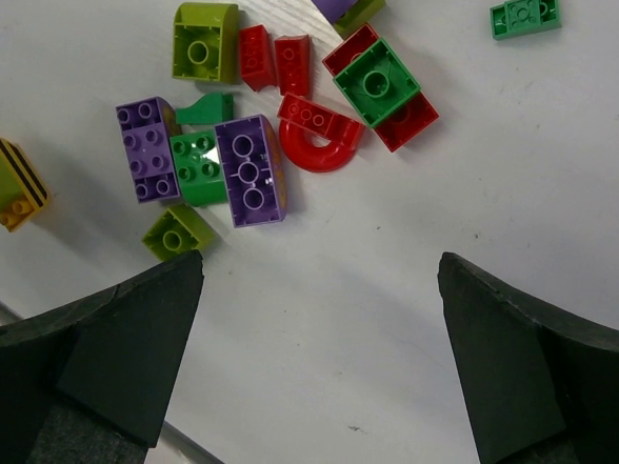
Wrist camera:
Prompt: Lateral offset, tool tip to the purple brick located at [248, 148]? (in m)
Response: left by 0.047 metres

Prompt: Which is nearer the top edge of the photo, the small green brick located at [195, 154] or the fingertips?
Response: the small green brick located at [195, 154]

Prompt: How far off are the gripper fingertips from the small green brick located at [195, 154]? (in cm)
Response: 14.0 centimetres

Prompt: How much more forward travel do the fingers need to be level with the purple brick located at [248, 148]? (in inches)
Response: 4.2 inches

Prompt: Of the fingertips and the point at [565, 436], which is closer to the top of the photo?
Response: the fingertips

